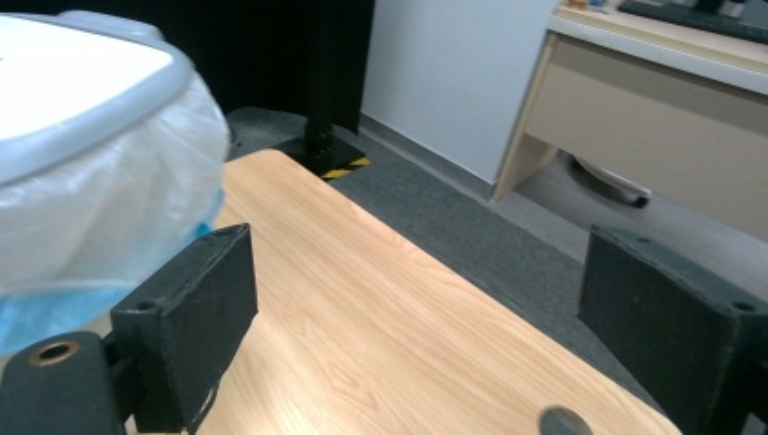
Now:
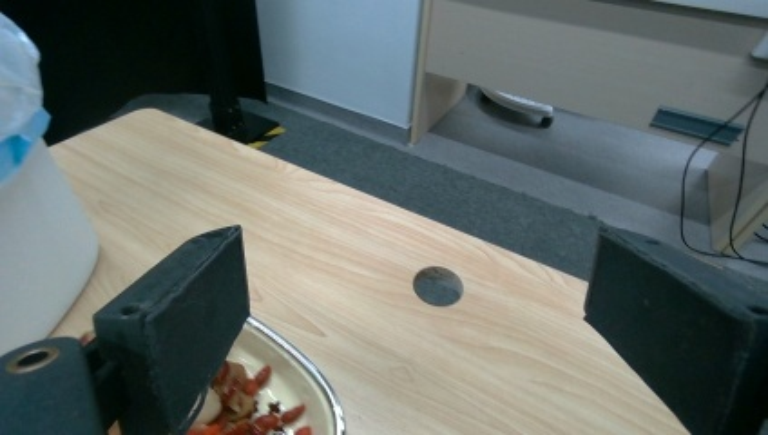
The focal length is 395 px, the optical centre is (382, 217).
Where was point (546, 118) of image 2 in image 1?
[641, 198]
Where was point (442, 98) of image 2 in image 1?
[533, 159]
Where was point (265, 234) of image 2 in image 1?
[381, 323]
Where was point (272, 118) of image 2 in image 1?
[359, 148]
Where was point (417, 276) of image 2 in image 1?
[543, 415]
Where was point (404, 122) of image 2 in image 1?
[491, 177]
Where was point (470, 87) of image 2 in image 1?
[561, 152]
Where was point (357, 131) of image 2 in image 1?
[440, 176]
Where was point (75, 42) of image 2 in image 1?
[203, 54]
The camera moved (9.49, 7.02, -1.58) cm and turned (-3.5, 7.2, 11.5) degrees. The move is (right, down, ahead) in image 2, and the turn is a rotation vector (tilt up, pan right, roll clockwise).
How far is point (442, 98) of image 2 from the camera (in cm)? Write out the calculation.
Same point in image 1: (533, 159)
Lens distortion: small
Corrected for the turn = (533, 159) rotated by (3.5, -7.2, -11.5) degrees = (464, 113)
Parallax in x = 464 − 442 = 22 px
Pixels from centre = 464 − 382 = 82 px
Depth = (focal length × move right − pixels from centre × move ahead) / parallax = (395 × 9.49 − 82 × (-1.58)) / 22 = (3748.55 − (-129.56)) / 22 = 3878.11 / 22 = 176.3 cm
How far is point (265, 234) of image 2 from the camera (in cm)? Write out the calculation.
Same point in image 1: (381, 323)
Lens distortion: small
Corrected for the turn = (381, 323) rotated by (3.5, -7.2, -11.5) degrees = (350, 301)
Parallax in x = 350 − 265 = 85 px
Pixels from centre = 350 − 382 = -32 px
Depth = (focal length × move right − pixels from centre × move ahead) / parallax = (395 × 9.49 − (-32) × (-1.58)) / 85 = (3748.55 − 50.56) / 85 = 3697.99 / 85 = 43.5 cm
